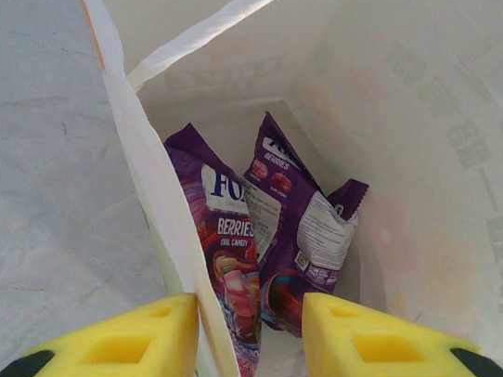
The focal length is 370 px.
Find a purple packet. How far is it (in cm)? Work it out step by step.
Pixel: (212, 189)
Edge pixels: (190, 125), (259, 338)
Size in pixels = sqrt((259 - 190)^2 + (338 - 125)^2) = 224 px
Actual size ≈ 14.6 cm
Distance from the camera = focal length * actual size / size in pixels = 370 * 14.6 / 224 = 24.1 cm
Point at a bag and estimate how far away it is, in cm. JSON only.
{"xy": [396, 62], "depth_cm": 17.9}
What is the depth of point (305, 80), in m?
0.259
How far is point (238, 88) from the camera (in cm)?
25.7
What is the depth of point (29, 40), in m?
0.346
